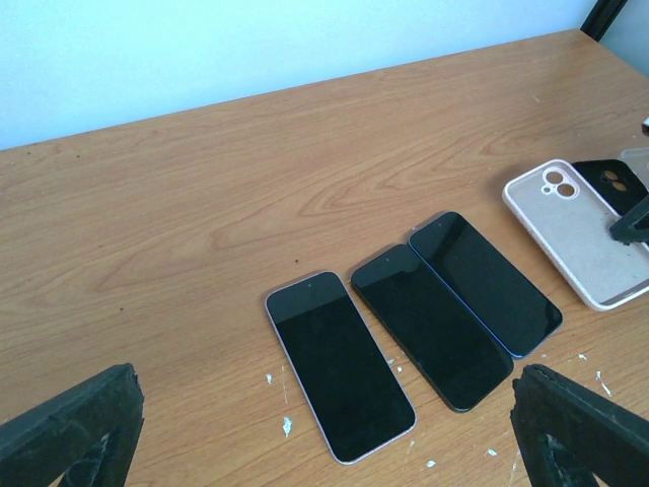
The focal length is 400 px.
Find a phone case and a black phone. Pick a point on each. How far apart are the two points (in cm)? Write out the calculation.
Phone case: at (562, 212), depth: about 39.7 cm
Black phone: at (508, 303), depth: about 35.8 cm
Offset across the image: about 11.3 cm
Depth offset = 39.7 - 35.8 = 3.9 cm
Distance = sqrt(offset across the image^2 + depth offset^2) = sqrt(11.3^2 + 3.9^2) = 12.0 cm
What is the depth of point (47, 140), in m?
0.454
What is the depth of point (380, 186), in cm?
43.6
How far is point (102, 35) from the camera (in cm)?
39.1
